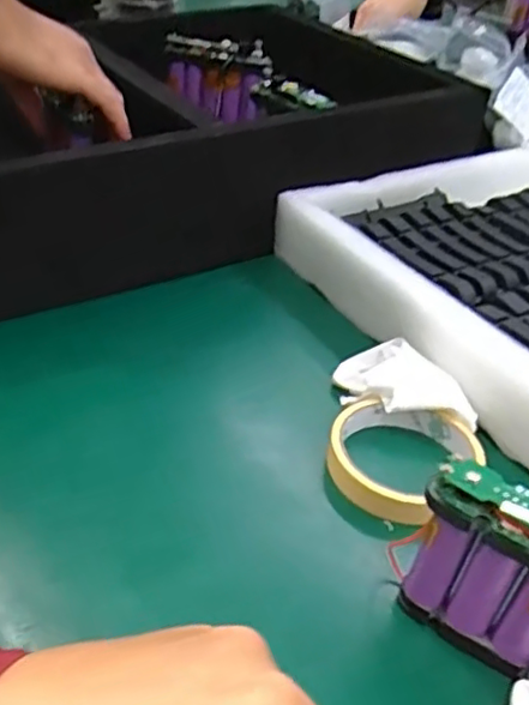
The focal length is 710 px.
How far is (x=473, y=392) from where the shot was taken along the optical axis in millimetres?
465

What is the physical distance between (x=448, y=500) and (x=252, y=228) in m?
0.387

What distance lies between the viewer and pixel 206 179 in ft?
1.971

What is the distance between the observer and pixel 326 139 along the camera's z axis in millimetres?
605

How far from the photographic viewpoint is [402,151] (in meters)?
0.642

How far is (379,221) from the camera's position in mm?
612

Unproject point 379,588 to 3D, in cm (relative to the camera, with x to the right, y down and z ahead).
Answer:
(6.0, 12.6, 38.1)

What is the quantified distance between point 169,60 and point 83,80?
26.8 cm

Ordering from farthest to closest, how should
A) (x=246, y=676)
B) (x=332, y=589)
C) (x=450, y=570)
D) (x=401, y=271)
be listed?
(x=401, y=271) → (x=332, y=589) → (x=450, y=570) → (x=246, y=676)

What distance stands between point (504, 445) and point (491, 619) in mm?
137

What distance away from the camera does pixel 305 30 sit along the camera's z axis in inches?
31.86

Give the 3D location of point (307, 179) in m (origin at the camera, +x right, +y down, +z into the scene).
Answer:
(0.034, -0.145, 0.624)

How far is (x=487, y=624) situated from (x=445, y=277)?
27.0 cm

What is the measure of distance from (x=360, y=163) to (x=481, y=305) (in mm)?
185

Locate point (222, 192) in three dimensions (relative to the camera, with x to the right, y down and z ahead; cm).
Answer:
(-3.8, -13.5, 61.4)

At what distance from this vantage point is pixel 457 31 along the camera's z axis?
0.852 metres

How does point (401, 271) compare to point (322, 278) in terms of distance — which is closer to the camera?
point (401, 271)

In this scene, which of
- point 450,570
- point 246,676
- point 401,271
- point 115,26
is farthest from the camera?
point 115,26

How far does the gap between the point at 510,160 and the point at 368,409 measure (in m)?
0.377

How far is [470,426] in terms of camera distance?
0.456 m

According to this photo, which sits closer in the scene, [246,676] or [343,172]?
[246,676]

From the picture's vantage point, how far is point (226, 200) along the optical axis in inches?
24.50

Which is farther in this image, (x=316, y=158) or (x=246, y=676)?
(x=316, y=158)
